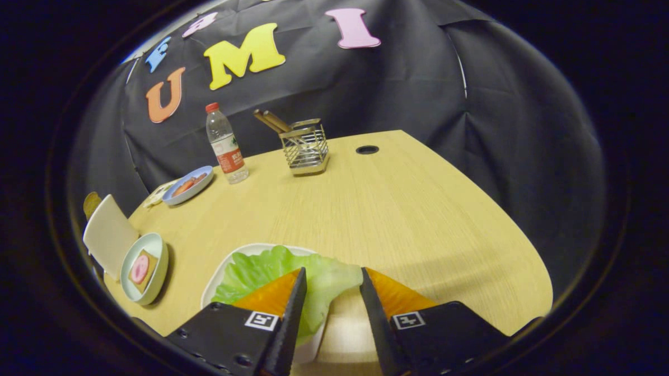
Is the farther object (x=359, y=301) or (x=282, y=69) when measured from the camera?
(x=282, y=69)

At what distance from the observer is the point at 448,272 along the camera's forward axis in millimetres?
130

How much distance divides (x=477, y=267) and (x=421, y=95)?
2.293ft

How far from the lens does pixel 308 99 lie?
0.598 meters

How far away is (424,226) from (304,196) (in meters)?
0.193

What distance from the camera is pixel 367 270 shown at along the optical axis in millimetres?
131

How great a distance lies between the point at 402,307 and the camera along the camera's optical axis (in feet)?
0.243

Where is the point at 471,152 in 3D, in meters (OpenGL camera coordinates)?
(0.571, 0.175, -0.580)

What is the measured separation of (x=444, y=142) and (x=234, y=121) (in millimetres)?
887

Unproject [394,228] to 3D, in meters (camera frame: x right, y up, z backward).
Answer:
(0.071, -0.055, -0.201)

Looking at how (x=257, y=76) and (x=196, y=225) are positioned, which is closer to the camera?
(x=196, y=225)

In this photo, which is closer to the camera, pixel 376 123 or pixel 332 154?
pixel 332 154

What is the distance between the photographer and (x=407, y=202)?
9.31 inches

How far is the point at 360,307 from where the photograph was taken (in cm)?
11.8

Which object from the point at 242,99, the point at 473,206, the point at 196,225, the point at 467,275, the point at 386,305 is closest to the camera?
the point at 386,305

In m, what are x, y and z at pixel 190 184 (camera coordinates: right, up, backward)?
(-0.439, 0.016, -0.416)

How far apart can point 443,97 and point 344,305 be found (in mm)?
799

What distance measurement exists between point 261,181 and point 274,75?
512mm

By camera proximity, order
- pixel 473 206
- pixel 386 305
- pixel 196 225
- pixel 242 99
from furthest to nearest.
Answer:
1. pixel 242 99
2. pixel 196 225
3. pixel 473 206
4. pixel 386 305

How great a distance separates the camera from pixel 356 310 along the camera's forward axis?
0.382ft

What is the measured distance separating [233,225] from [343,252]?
0.192m

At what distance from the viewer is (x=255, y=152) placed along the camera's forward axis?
27.75 inches

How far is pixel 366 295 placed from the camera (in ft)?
0.352
